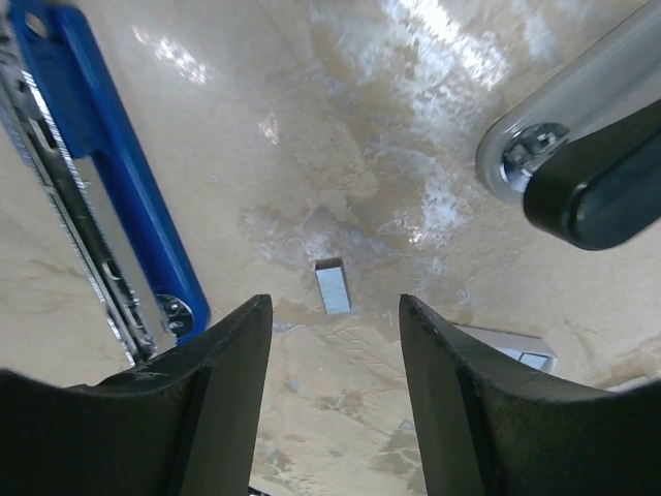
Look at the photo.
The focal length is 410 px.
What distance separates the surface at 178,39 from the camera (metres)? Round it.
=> Roughly 0.15 metres from the viewpoint.
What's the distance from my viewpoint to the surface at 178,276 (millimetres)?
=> That's 190 millimetres.
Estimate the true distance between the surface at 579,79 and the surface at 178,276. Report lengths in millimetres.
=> I get 185 millimetres.
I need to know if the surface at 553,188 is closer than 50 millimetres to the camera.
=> Nope.
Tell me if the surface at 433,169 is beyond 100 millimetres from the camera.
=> Yep.
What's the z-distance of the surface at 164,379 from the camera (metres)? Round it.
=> Around 0.07 metres.
